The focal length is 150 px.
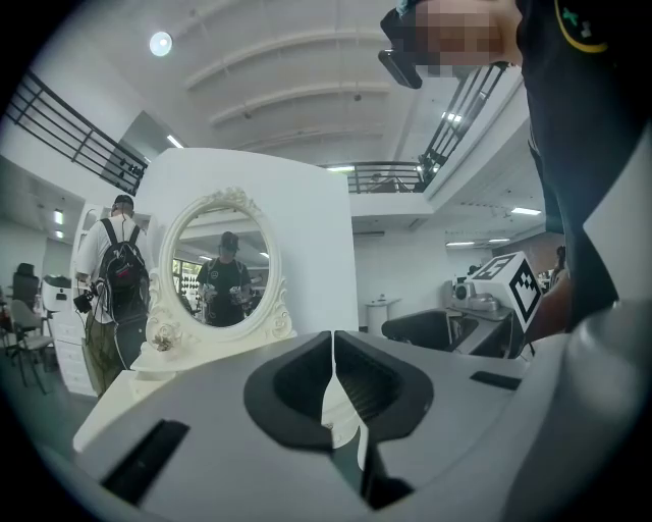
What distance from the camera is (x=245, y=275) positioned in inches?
28.45

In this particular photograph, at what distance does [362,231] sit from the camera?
12.218 ft

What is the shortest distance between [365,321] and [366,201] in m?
2.508

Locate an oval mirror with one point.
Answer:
[220, 266]

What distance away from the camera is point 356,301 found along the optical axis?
102.7cm

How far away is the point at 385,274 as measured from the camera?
11.995 feet

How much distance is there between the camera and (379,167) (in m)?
3.207

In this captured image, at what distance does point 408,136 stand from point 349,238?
4.530 meters

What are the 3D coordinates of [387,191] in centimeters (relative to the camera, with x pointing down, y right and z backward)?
(-149.3, 131.8, -308.7)

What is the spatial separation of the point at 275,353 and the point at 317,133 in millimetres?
5441

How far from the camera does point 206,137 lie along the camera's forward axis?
3.047 m

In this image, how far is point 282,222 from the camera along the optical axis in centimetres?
109.3

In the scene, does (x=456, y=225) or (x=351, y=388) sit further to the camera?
(x=456, y=225)

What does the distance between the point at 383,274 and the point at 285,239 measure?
3134 millimetres

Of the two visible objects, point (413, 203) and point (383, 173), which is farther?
point (383, 173)

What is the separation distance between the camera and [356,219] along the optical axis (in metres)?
2.951

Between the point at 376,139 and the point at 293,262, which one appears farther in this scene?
the point at 376,139

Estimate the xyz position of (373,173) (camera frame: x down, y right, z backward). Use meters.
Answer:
(-1.974, 1.060, -3.212)
